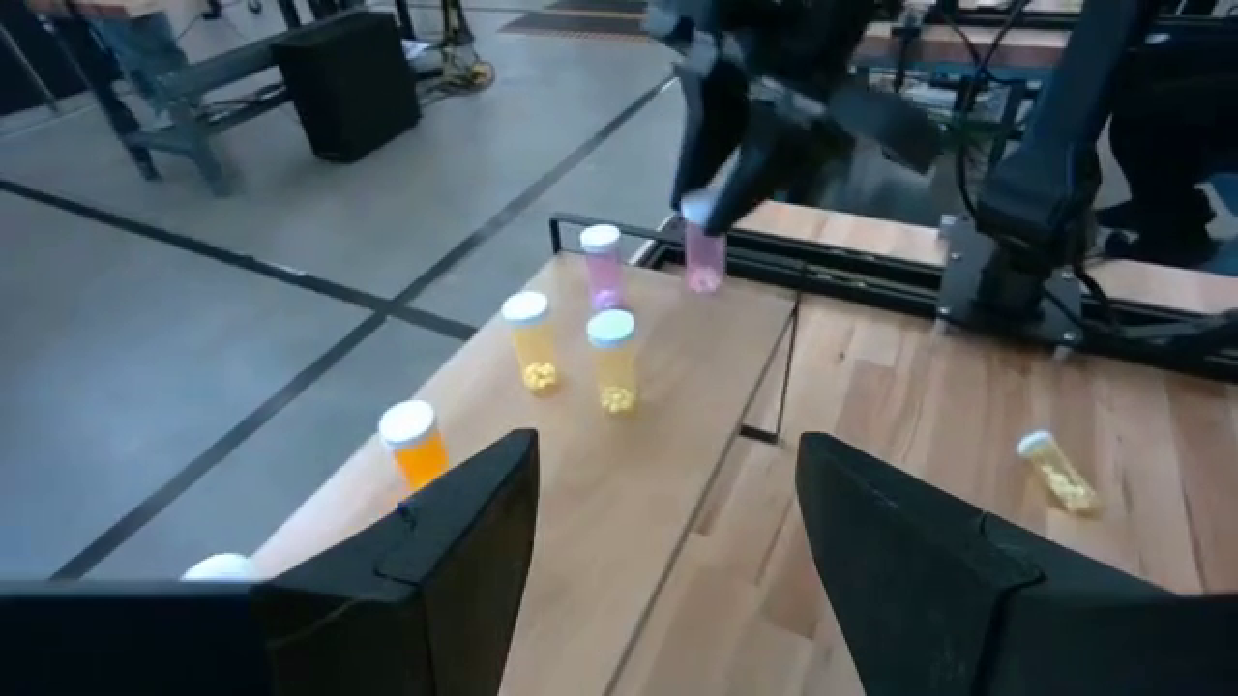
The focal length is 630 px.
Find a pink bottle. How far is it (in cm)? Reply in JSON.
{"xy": [703, 248], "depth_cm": 39.0}
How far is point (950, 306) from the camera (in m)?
0.619
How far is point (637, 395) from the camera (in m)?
0.382
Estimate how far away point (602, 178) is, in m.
2.859
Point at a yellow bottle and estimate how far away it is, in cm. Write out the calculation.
Location: (411, 435)
Opposite edges: (393, 455), (436, 429)
Apparent size = √((436 - 393)² + (455 - 429)²) = 50 px
Actual size ≈ 2.4 cm
Distance from the camera = focal length · actual size / apparent size = 630 · 2.4 / 50 = 30.2 cm
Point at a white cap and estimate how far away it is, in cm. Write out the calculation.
Location: (527, 308)
Opposite edges: (501, 311), (547, 305)
Apparent size = √((547 - 501)² + (311 - 305)²) = 46 px
Actual size ≈ 2.7 cm
Distance from the camera = focal length · actual size / apparent size = 630 · 2.7 / 46 = 37.0 cm
